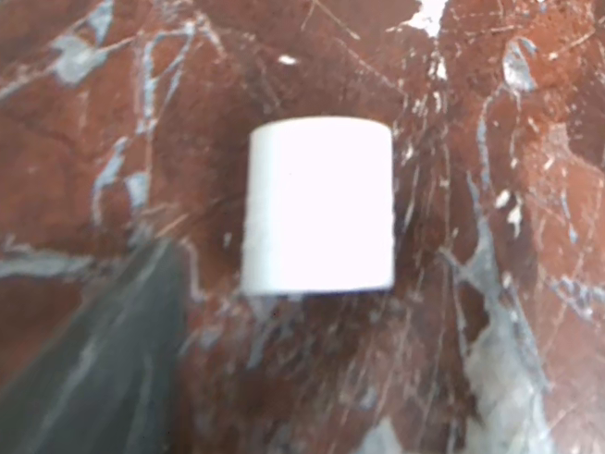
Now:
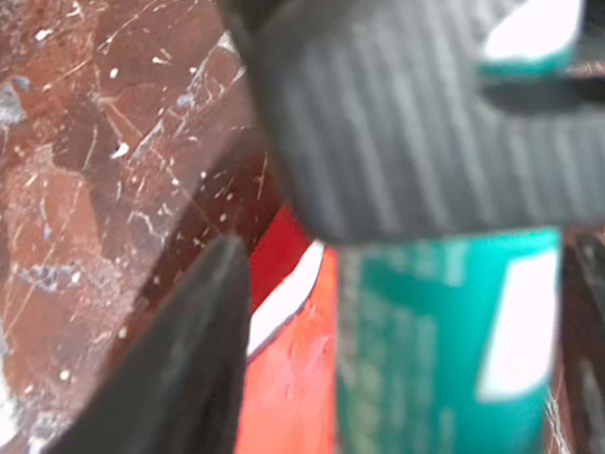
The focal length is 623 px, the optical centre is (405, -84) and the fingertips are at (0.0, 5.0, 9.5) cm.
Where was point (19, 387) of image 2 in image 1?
[564, 444]
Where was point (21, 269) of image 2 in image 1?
[550, 276]
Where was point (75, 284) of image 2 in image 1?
out of view
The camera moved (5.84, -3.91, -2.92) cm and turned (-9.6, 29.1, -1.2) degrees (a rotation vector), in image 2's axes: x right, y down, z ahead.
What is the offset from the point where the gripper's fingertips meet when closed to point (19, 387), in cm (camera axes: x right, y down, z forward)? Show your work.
In image 1: (564, 444)
Lens distortion: small
Without the rotation = (564, 444) rotated by (9.6, -29.1, 1.2) degrees = (231, 288)
Shift in x = 231 − 19 = 212 px
Pixels from centre = 231 − 405 = -174 px
Depth = (focal length × move right − pixels from centre × move ahead) ÷ shift = (623 × 5.84 − (-174) × (-2.92)) ÷ 212 = (3638.32 − 508.08) ÷ 212 = 3130.24 ÷ 212 = 14.8 cm
Right of the camera ≈ -9.2 cm
Down from the camera ≈ 10.5 cm
From the fingertips = (right, down, depth) − fingertips = (-9.2, 10.5, 14.8) − (0.0, 5.0, 9.5) = (-9.2, 5.5, 5.3) cm
Is that point where the fingertips would close? no
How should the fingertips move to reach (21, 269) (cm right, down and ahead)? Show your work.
In image 1: (550, 276)
Lens distortion: small
Without the rotation = (550, 276) rotated by (9.6, -29.1, 1.2) degrees = (221, 150)
Shift in x = 221 − 21 = 200 px
Pixels from centre = 221 − 405 = -184 px
Depth = (focal length × move right − pixels from centre × move ahead) ÷ shift = (623 × 5.84 − (-184) × (-2.92)) ÷ 200 = (3638.32 − 537.28) ÷ 200 = 3101.04 ÷ 200 = 15.5 cm
Right of the camera ≈ -9.6 cm
Down from the camera ≈ 8.2 cm
From the fingertips = (right, down, depth) − fingertips = (-9.6, 8.2, 15.5) − (0.0, 5.0, 9.5) = (-9.6, 3.2, 6.0) cm
Is that point where the fingertips would close? no
